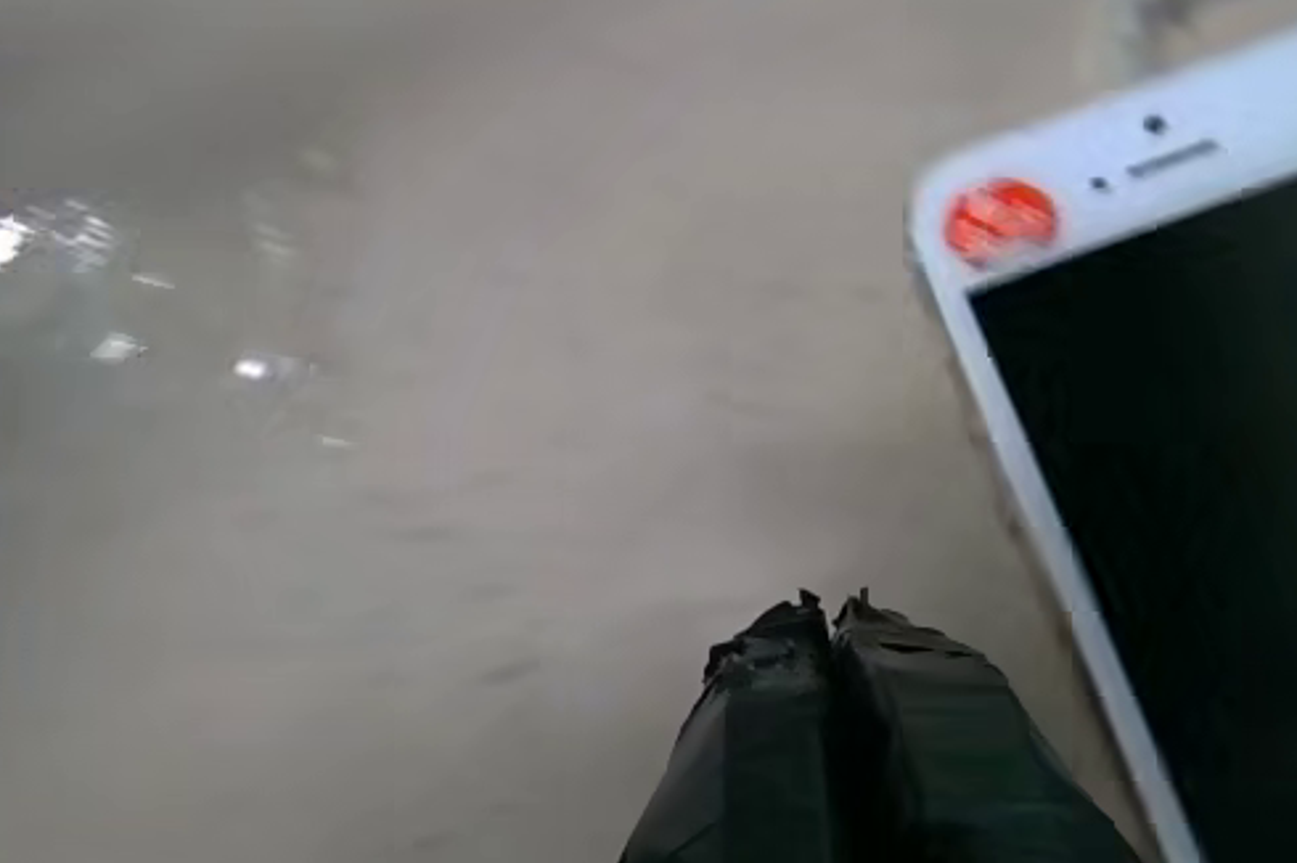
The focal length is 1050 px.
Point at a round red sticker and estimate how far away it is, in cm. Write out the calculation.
Pixel: (1001, 213)
Endpoints: (945, 237), (1053, 200)
Apparent size = sqrt((1053 - 945)^2 + (237 - 200)^2) = 114 px
Physical size: about 1.2 cm
Distance = focal length * physical size / apparent size = 1050 * 1.2 / 114 = 11.1 cm
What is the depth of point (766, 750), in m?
0.068
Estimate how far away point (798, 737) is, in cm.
7.0
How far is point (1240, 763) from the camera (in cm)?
9.6
